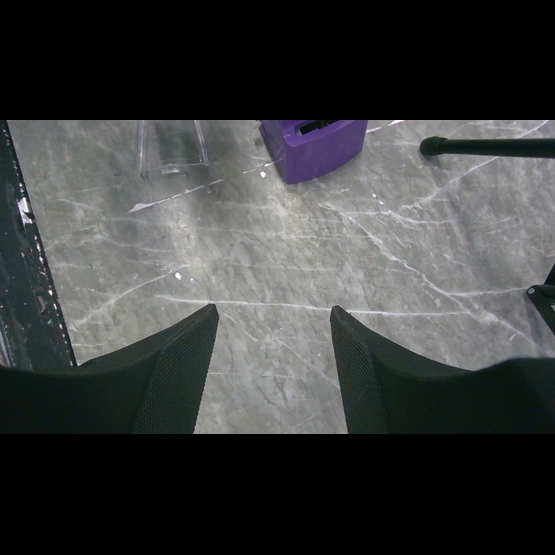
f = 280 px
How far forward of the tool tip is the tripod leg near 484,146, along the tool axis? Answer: ~15.4 cm
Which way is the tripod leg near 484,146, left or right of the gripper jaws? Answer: Right
